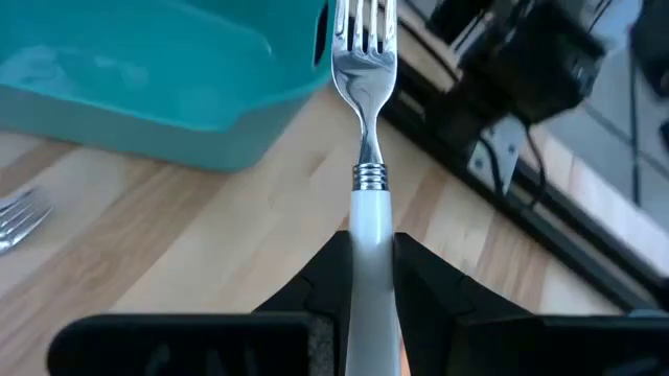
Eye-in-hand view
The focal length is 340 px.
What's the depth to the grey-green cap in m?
Can't see any grey-green cap
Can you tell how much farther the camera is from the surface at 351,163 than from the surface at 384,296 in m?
0.211
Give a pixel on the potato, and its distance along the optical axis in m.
Not in the image
